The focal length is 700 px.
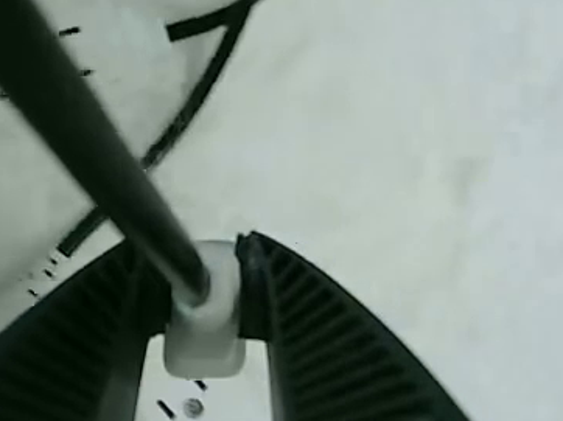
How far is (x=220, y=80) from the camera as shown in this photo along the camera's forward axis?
0.209 meters

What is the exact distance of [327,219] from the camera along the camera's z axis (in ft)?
0.704

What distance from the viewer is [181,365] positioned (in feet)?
0.421

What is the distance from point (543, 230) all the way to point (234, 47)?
0.108 metres

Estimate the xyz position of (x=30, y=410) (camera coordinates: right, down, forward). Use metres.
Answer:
(-0.031, 0.025, 0.088)

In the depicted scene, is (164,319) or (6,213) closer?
(164,319)

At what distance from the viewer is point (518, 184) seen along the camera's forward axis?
0.216 metres

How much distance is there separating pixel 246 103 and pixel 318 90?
0.022 metres

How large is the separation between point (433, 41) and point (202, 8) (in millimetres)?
70

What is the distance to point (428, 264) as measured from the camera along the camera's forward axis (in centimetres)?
21.7

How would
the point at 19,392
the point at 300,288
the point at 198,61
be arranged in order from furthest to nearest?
the point at 198,61
the point at 300,288
the point at 19,392

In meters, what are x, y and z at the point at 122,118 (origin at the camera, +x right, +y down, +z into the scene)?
(-0.048, -0.028, 0.209)

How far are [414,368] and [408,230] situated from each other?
12.1cm

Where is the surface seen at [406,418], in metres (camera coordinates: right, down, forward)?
(0.015, 0.025, 0.089)

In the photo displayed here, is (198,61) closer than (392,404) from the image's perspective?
No

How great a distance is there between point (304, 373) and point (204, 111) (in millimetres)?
126

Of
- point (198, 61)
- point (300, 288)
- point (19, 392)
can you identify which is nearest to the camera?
point (19, 392)

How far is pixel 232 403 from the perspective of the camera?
0.215 meters

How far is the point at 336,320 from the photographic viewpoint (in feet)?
0.356

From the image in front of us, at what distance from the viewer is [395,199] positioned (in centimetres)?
21.5

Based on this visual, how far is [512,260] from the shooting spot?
21.8 cm

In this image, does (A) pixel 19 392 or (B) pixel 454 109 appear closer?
(A) pixel 19 392

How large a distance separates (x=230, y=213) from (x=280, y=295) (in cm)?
9.9
